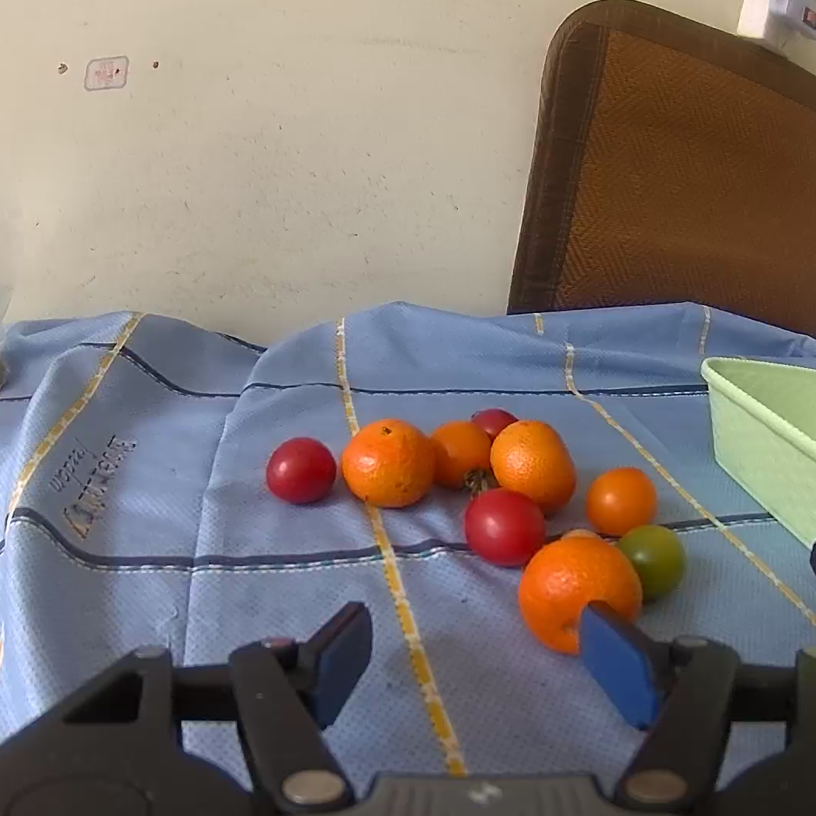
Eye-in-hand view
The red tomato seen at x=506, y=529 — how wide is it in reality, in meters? 0.029 m
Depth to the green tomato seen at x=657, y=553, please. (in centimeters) 19.4 cm
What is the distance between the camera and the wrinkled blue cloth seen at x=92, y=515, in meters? 0.193 m
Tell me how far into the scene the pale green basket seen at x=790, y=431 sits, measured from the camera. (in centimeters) 23.6 cm
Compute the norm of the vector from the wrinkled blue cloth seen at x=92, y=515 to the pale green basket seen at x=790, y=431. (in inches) 11.9 in
